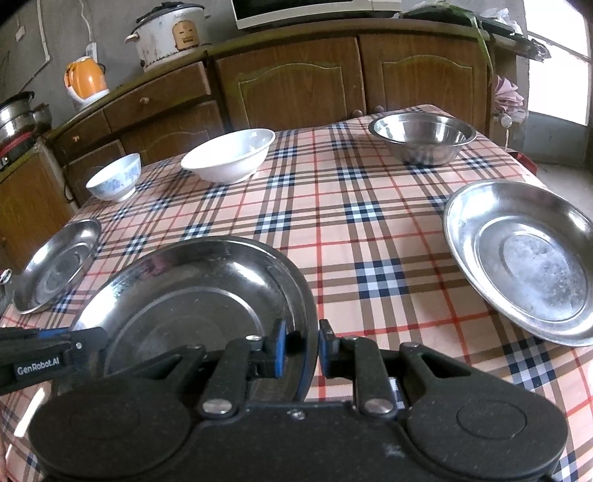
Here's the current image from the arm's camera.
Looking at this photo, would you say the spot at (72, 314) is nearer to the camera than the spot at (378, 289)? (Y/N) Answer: N.
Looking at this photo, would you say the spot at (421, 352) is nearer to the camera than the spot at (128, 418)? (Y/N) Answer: N.
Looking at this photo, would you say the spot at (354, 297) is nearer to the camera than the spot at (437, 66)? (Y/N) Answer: Y.
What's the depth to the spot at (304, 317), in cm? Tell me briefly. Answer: 13.8 centimeters or so.
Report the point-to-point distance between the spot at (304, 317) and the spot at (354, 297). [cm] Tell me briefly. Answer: ~8.4 centimeters
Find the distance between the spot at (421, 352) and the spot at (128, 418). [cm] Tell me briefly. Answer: Close to 8.5 centimeters.
